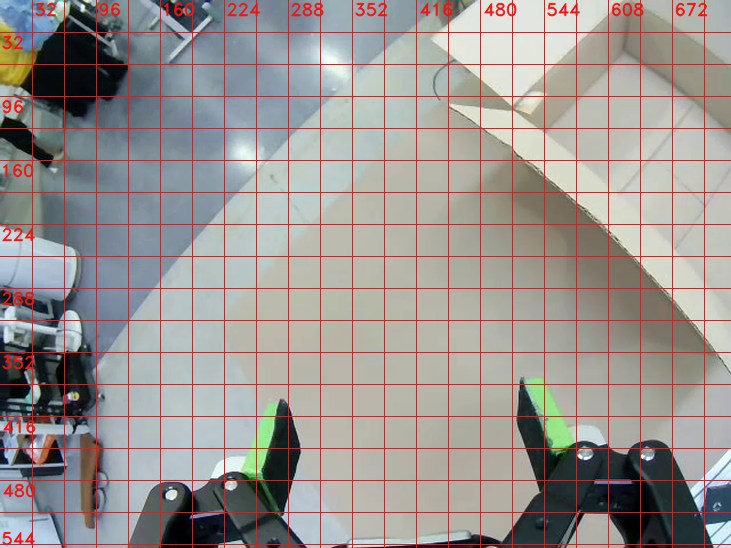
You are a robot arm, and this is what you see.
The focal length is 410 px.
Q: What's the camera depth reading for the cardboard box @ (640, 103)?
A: Around 43cm.
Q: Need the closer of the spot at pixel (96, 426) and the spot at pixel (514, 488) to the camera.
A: The spot at pixel (514, 488).
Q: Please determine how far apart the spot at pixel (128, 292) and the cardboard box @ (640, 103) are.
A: Around 241cm.
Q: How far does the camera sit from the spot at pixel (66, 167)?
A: Around 289cm.
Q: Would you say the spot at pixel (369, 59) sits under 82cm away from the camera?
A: No.
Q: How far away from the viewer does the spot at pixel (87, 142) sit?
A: Around 280cm.
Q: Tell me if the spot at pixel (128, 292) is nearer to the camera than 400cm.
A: Yes.
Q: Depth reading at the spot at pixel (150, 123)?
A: Around 239cm.
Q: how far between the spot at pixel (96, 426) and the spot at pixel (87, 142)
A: Around 229cm.
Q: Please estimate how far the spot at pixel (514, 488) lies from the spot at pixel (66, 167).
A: Around 392cm.
